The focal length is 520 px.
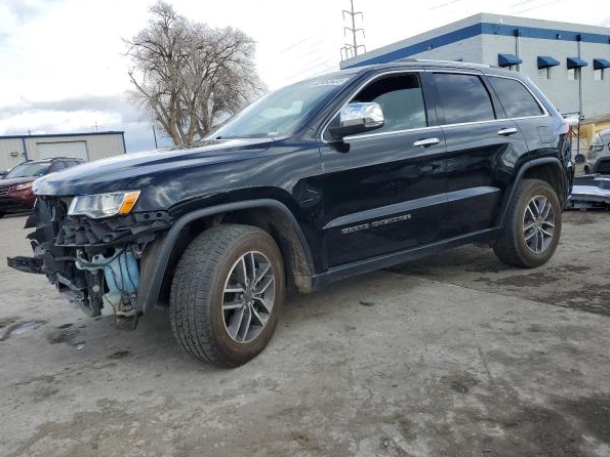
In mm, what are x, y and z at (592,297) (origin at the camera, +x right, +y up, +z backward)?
(2196, -529, -4009)

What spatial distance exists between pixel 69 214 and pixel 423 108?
8.88ft

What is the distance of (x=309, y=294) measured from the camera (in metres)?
4.53

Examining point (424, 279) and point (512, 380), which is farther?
point (424, 279)

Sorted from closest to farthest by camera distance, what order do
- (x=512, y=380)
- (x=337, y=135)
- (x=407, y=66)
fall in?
(x=512, y=380), (x=337, y=135), (x=407, y=66)

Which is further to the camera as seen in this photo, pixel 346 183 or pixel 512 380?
pixel 346 183

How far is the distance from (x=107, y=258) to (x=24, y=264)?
0.95m

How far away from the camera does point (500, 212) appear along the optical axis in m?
4.62

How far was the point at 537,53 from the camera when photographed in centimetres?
3023

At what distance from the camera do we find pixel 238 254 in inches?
118

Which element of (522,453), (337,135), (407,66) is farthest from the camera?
(407,66)

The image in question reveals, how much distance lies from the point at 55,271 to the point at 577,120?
210 inches

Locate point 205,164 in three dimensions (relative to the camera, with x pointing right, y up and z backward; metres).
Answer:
(-0.57, 0.37, -2.99)

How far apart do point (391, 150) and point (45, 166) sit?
14367mm

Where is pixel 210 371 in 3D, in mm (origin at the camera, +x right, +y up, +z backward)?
(-562, -852, -3100)

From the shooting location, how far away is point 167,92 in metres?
41.1

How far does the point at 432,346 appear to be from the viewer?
325cm

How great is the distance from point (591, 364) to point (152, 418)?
2369 millimetres

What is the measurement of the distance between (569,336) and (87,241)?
2.94 meters

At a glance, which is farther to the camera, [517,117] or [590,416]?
[517,117]

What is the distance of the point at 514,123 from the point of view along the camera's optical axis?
467 cm

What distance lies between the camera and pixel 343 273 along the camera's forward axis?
3591 mm

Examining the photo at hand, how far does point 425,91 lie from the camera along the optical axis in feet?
13.7
